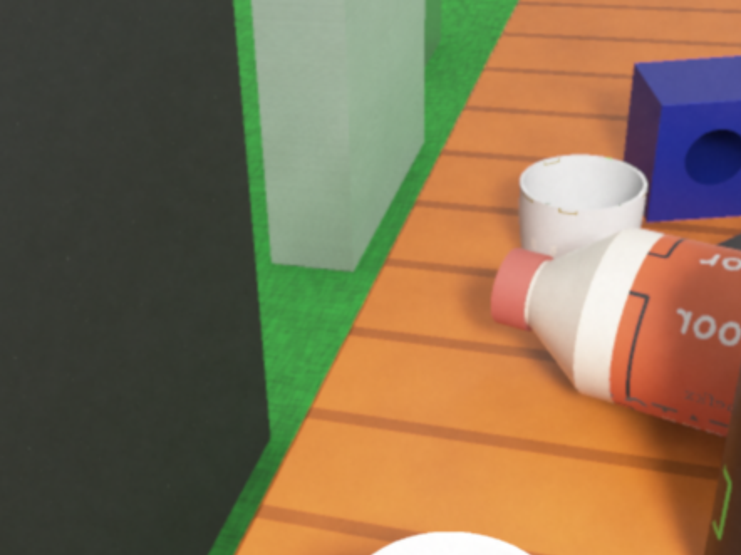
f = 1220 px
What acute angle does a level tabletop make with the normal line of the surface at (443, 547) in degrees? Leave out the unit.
3
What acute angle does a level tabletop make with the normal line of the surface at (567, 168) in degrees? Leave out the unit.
1
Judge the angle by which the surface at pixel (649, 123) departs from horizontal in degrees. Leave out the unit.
90
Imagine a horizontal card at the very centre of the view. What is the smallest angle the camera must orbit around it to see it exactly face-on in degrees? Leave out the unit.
59
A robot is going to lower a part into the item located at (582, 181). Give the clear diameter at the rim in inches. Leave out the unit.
2
